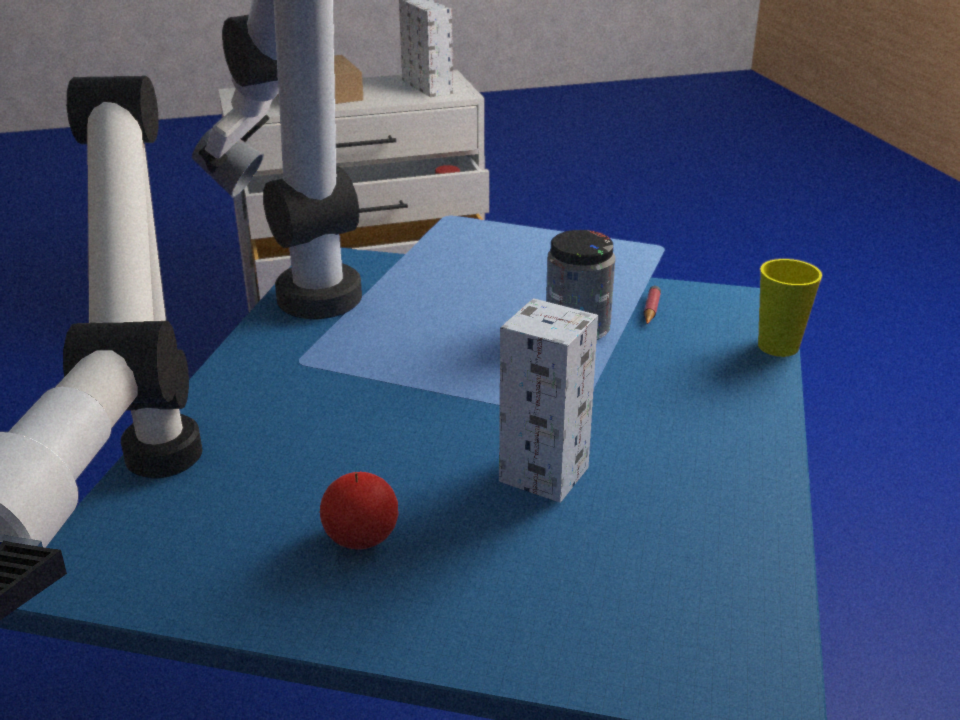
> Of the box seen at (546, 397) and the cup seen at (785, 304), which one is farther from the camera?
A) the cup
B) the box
A) the cup
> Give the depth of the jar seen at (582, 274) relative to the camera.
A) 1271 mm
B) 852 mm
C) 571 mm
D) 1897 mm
A) 1271 mm
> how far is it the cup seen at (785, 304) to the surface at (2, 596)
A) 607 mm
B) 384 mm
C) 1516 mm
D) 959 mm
D) 959 mm
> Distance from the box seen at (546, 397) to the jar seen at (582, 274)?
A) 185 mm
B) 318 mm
B) 318 mm
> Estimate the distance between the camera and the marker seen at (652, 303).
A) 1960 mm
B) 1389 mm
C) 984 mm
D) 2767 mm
B) 1389 mm
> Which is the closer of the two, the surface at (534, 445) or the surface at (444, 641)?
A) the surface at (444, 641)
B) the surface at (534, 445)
A) the surface at (444, 641)
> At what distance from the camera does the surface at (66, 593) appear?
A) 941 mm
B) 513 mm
A) 941 mm
